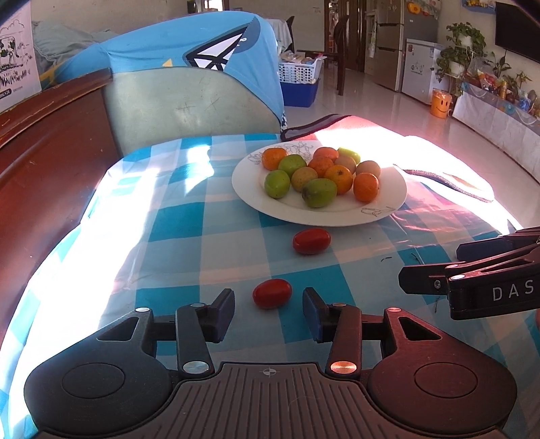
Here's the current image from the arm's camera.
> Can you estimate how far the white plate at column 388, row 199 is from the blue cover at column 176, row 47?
39.1 centimeters or so.
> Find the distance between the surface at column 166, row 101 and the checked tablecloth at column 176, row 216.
Close to 25.3 centimeters.
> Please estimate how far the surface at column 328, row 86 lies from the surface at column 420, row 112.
My estimate is 99.7 centimeters.
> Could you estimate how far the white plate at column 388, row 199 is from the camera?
Approximately 24.3 centimeters.
